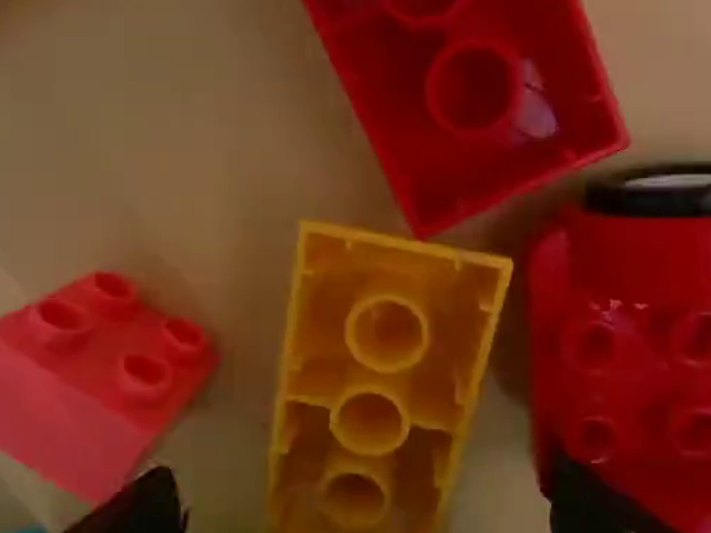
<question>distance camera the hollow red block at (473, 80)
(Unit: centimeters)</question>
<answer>7.6 cm.</answer>
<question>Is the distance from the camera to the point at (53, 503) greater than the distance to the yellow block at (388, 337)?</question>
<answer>Yes.</answer>
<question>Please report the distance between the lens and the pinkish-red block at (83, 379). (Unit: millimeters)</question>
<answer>88 mm.</answer>
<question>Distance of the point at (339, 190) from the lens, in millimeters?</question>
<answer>104 mm.</answer>
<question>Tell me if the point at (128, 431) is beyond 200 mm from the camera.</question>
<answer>No.</answer>
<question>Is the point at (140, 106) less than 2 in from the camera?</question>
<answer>No.</answer>
